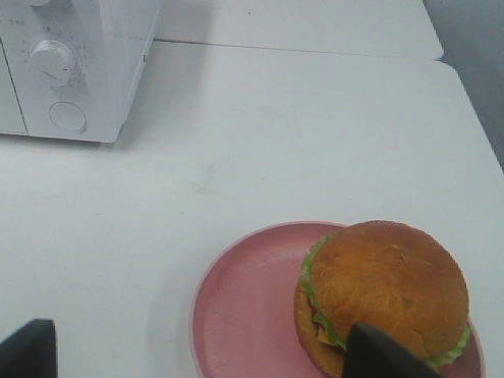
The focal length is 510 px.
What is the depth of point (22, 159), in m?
0.52
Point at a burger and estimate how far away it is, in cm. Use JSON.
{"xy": [385, 297], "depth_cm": 30.6}
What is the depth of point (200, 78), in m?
0.62
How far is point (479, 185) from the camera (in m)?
0.52
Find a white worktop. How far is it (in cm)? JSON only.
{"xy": [82, 235], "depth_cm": 45.9}
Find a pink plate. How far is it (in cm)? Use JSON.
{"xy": [244, 335], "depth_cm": 39.6}
